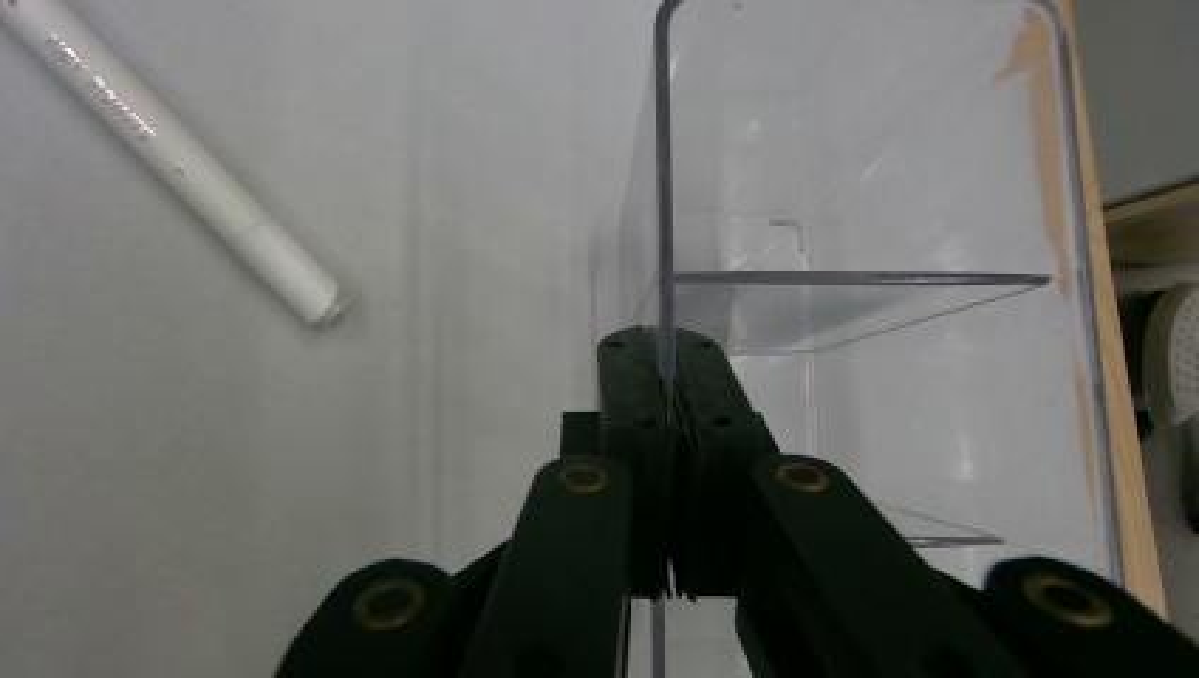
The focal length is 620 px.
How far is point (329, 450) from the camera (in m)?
0.16
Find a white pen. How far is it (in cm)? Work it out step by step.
Position in the image: (117, 108)
Opposite edges: (155, 172), (191, 136)
Apparent size = √((191 − 155)² + (172 − 136)²) = 51 px
True size ≈ 1.2 cm
Distance from the camera = focal length × true size ÷ apparent size = 620 × 1.2 ÷ 51 = 14.6 cm
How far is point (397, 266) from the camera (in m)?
0.17
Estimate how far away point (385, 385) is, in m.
0.17
